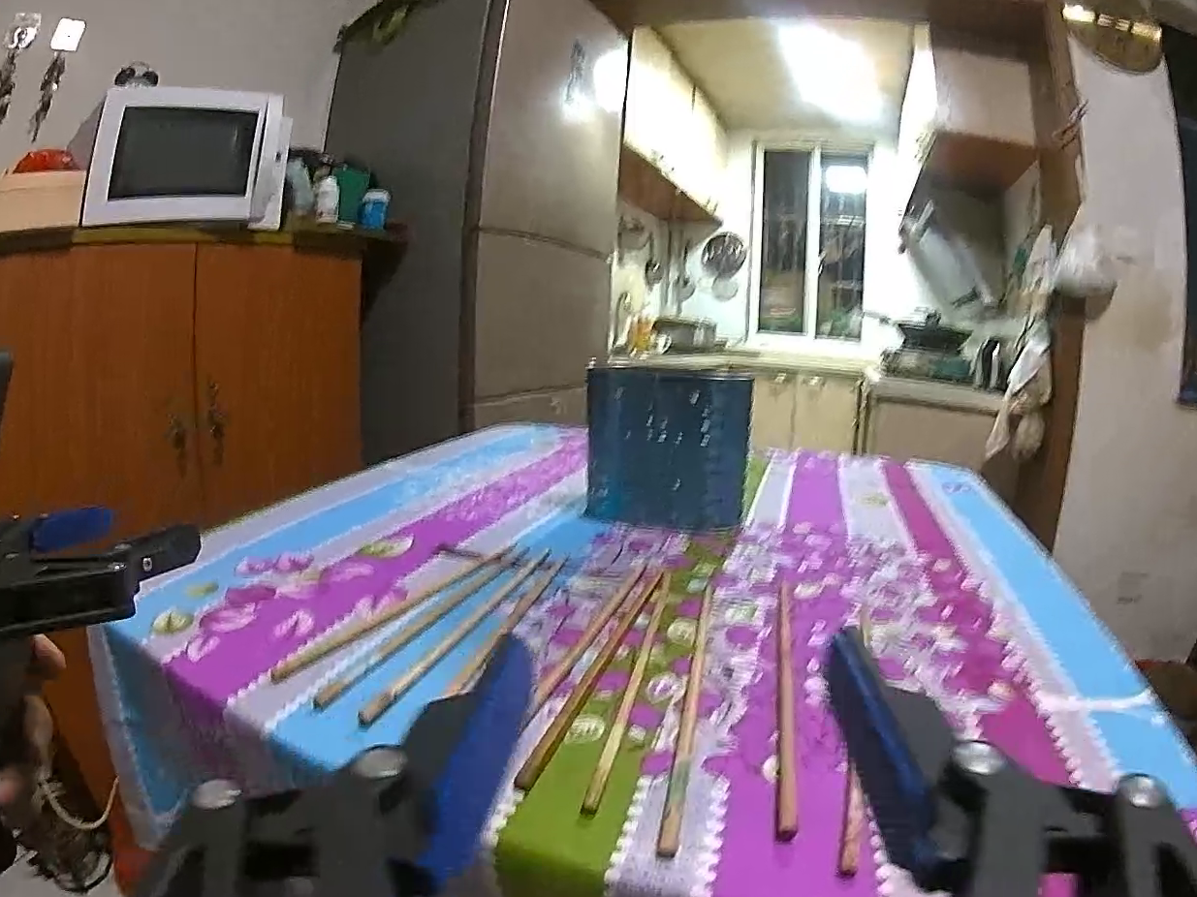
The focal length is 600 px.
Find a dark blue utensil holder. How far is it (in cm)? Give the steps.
Location: (669, 433)
Edges: (589, 442), (748, 455)
Size in pixels = √((748 - 589)² + (455 - 442)²) = 160 px
Physical size ≈ 13.9 cm
Distance from the camera = focal length · physical size / size in pixels = 600 · 13.9 / 160 = 52.1 cm
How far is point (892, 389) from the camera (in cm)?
175.2
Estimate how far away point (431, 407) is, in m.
1.152
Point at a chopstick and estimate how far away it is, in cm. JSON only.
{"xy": [669, 835], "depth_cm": 19.5}
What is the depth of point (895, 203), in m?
3.261
